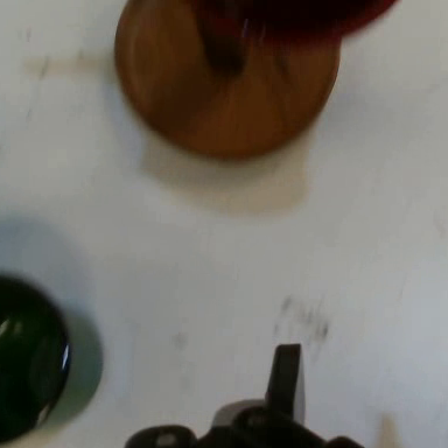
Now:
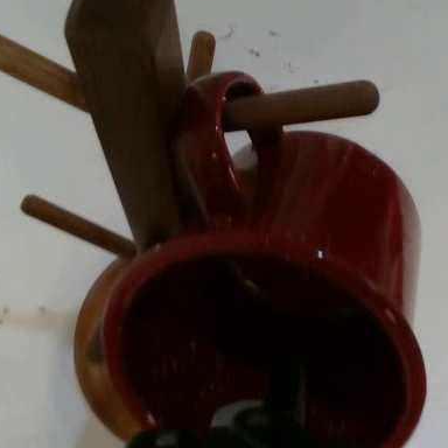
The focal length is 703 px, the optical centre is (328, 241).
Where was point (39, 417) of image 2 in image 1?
[101, 148]
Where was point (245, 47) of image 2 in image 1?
out of view
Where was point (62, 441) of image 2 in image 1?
[127, 165]
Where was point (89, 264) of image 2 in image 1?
[112, 7]
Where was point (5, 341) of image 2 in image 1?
[53, 88]
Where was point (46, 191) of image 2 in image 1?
out of view
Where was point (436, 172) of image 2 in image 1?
out of view
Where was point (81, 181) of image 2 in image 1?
out of view
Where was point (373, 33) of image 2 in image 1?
out of view
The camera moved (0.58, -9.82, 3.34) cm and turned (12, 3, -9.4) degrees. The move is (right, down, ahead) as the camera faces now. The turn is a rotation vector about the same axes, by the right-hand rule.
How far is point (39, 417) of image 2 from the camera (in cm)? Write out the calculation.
Same point in image 1: (101, 148)
Lens distortion: small
With the camera's turn undone = (101, 148) rotated by (-12, -3, 9.4) degrees = (69, 256)
Shift in y = 256 - 417 = -161 px
Pixels from centre = 256 - 241 = 15 px
Depth = (focal length · move down - pixels from centre · move ahead) / shift = (703 · (-9.82) - 15 · 3.34) / (-161) = (-6903.46 - 50.1) / (-161) = -6953.56 / (-161) = 43.2 cm
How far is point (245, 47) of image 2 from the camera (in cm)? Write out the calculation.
Same point in image 1: out of view, so can't triangulate
Estimated depth ≈ 56.1 cm
